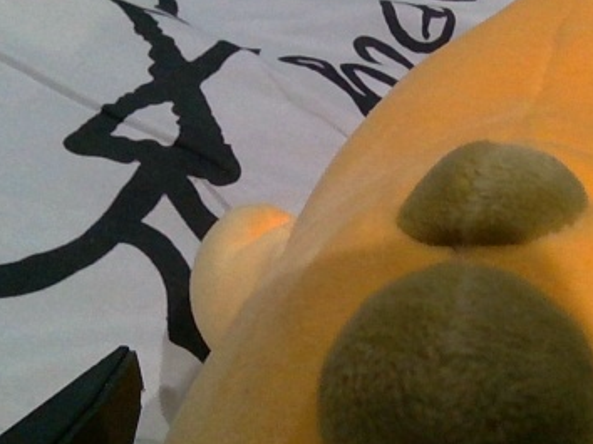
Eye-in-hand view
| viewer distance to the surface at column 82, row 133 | 226 mm. |
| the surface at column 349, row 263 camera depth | 80 mm. |
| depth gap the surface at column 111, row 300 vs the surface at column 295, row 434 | 116 mm. |
